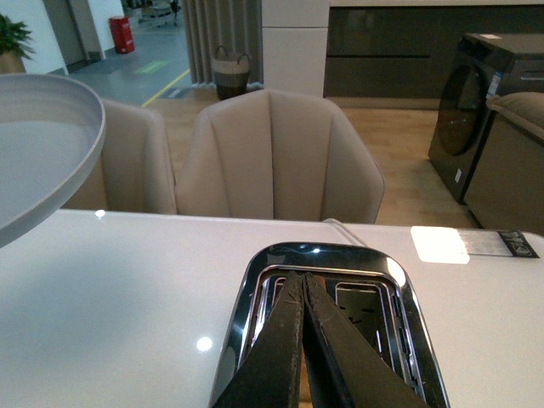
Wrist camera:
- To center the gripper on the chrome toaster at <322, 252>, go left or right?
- right
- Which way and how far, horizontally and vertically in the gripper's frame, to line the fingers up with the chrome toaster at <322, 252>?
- 4 cm right, 13 cm down
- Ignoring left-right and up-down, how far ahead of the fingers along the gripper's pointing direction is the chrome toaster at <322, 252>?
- 18 cm
